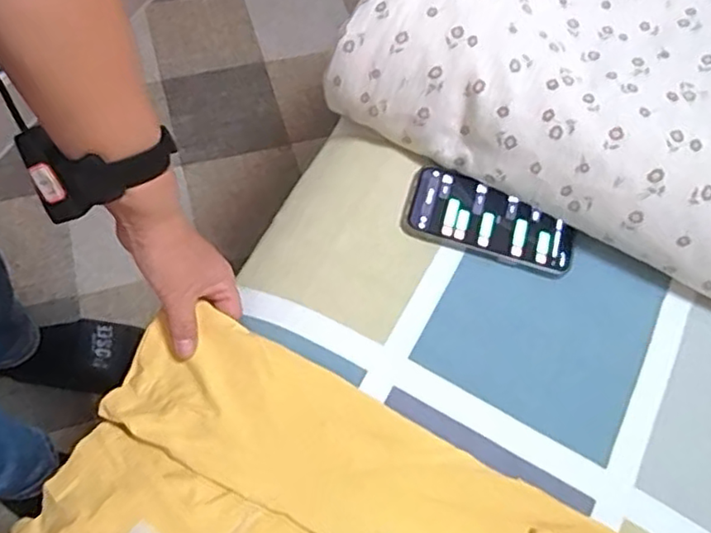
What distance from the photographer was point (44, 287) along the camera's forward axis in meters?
1.072

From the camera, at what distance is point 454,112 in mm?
546

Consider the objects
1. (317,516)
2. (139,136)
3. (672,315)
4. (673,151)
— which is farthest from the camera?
(672,315)

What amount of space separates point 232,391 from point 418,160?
267 millimetres

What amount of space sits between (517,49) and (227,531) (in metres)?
0.435

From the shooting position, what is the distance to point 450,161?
57.5cm

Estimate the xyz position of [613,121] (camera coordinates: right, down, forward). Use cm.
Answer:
(20.5, -11.6, 51.0)

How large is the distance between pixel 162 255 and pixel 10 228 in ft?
2.542

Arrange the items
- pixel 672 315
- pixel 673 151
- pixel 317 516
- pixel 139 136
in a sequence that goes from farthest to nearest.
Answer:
pixel 672 315 > pixel 673 151 > pixel 317 516 > pixel 139 136

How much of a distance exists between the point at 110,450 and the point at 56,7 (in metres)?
0.312

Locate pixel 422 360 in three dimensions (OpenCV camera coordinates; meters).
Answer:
(0.052, 0.074, 0.512)

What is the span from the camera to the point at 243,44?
4.325ft

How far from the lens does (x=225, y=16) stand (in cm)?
134.3

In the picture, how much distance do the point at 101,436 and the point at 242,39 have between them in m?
1.039

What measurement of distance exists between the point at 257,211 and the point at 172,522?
0.796m

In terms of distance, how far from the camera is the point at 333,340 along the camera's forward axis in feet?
1.678

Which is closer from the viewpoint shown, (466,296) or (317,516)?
(317,516)

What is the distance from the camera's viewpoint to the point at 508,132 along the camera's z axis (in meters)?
0.531

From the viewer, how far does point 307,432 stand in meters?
0.474

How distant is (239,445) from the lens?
18.27 inches

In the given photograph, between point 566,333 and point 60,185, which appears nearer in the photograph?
point 60,185

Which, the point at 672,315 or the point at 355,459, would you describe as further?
the point at 672,315

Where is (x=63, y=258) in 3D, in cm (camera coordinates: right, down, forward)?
(-51.1, -1.6, 109.6)
